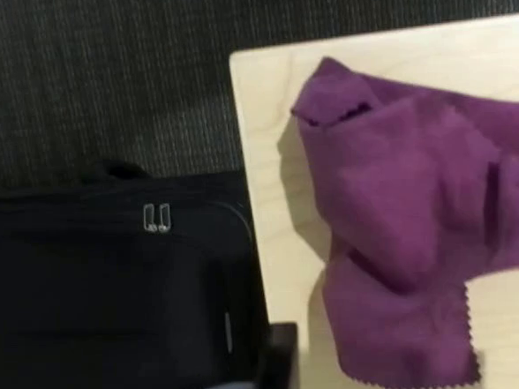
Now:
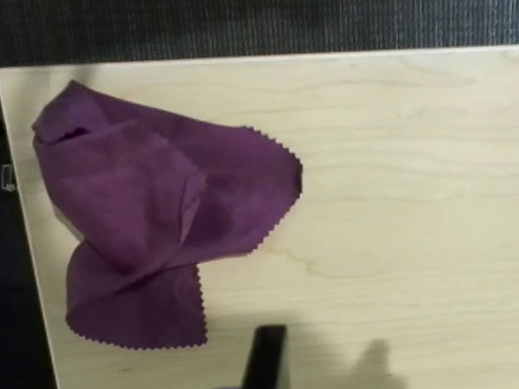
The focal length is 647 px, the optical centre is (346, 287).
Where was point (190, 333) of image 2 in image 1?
[453, 370]
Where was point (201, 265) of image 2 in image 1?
[471, 283]
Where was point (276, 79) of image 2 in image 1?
out of view
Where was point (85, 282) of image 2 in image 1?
[357, 306]
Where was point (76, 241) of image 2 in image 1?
[320, 260]
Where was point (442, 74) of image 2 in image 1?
out of view
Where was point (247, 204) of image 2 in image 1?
out of view
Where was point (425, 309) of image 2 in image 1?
out of view
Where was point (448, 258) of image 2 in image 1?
out of view
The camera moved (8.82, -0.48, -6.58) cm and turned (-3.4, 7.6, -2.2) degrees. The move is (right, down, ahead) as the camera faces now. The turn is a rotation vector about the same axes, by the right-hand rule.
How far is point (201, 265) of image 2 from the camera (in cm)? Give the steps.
Match in image 1: (471, 283)
Lens distortion: small
Corrected for the turn = (471, 283) rotated by (3.4, -7.6, 2.2) degrees = (385, 248)
Shift in x = 385 - 201 = 184 px
Pixels from centre = 385 - 346 = 39 px
Depth = (focal length * move right - pixels from centre * move ahead) / shift = (647 * 8.82 - 39 * (-6.58)) / 184 = (5706.54 - (-256.62)) / 184 = 5963.16 / 184 = 32.4 cm
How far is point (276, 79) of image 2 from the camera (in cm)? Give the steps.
Match in image 1: out of view, so can't triangulate
Depth by eye ~ 30.2 cm
